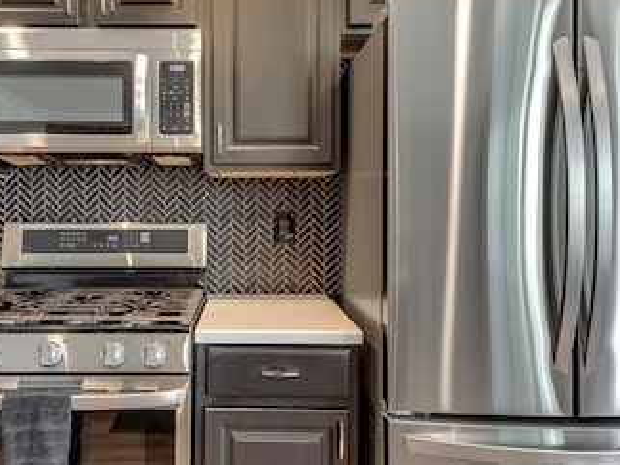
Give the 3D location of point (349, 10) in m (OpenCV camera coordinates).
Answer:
(0.12, -0.73, 2.06)

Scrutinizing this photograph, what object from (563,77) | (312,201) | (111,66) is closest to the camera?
(563,77)

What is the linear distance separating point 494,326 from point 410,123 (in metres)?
0.54

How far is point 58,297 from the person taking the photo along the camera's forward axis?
81.8 inches

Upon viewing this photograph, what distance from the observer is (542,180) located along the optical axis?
1.59m

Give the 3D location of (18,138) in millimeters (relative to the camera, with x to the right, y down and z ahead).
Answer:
(-942, -303, 1907)

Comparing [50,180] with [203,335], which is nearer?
[203,335]

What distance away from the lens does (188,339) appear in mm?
1710

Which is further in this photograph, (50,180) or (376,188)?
(50,180)

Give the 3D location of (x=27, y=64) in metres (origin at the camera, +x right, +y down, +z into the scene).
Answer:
(-0.91, -0.55, 1.91)

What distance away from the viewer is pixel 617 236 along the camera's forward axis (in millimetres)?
1609

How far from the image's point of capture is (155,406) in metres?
1.67

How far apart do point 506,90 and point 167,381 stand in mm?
1153

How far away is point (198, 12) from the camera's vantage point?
200cm

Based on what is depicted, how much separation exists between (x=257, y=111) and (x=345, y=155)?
0.35 m

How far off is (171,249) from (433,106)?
1141mm

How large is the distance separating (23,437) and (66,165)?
1064mm

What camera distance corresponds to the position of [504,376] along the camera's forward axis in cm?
162

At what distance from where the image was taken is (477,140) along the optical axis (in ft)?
5.19

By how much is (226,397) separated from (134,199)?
92cm

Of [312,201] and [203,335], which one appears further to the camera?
[312,201]

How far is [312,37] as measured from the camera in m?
2.05

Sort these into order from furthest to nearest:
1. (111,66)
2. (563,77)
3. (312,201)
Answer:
(312,201)
(111,66)
(563,77)
